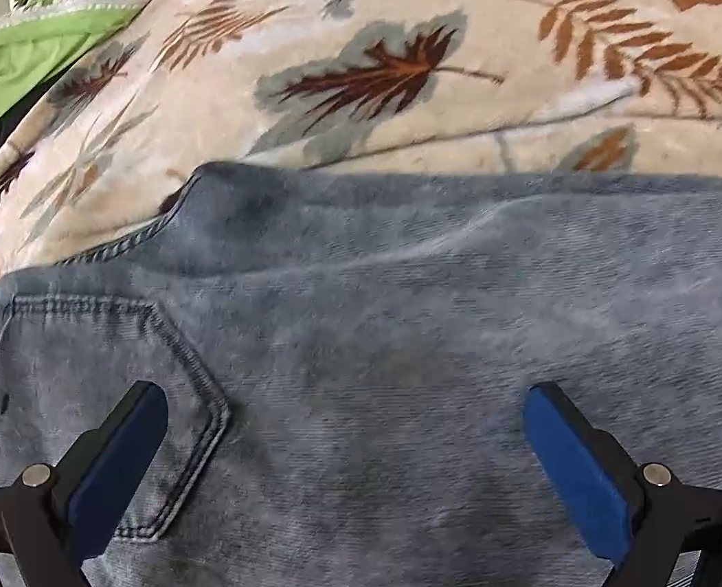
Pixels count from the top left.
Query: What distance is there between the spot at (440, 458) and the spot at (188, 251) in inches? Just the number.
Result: 5.2
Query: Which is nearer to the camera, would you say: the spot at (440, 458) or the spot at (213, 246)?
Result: spot at (440, 458)
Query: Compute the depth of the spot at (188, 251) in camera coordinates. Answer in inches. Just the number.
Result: 6.8
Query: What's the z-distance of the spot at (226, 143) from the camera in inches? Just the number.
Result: 9.4
